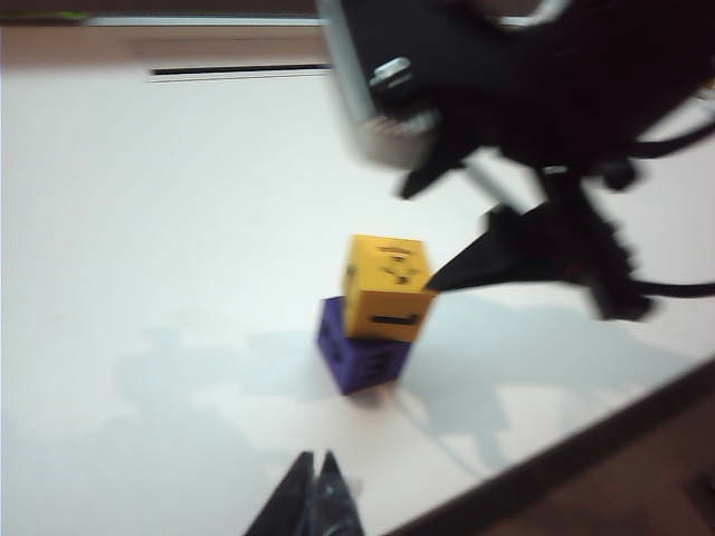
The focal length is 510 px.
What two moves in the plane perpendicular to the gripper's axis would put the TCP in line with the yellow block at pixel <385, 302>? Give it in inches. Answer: 0.8 to the right, 3.6 down
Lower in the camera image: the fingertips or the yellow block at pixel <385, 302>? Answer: the fingertips
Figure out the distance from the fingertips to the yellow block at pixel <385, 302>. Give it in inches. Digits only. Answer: 8.7
